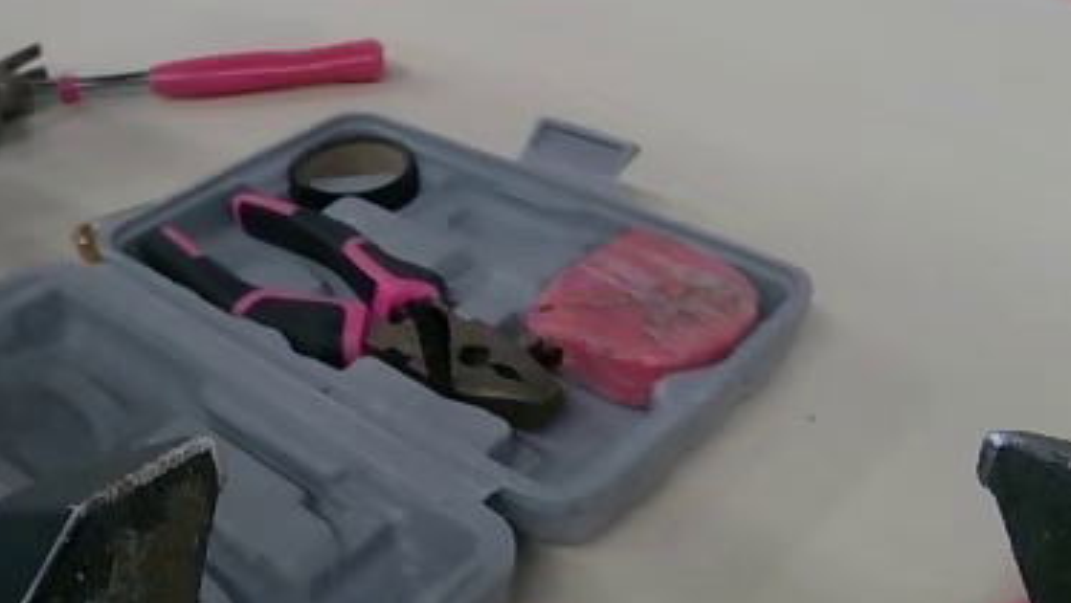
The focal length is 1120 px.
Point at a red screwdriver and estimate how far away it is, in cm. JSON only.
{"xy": [357, 61], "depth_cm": 48.0}
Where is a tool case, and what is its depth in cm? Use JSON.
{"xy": [374, 503], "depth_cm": 26.3}
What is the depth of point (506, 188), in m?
0.37
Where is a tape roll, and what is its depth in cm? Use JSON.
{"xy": [351, 167], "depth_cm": 40.1}
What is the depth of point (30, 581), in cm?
6.6
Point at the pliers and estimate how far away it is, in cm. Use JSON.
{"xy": [400, 320], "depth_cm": 31.4}
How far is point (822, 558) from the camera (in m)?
0.27
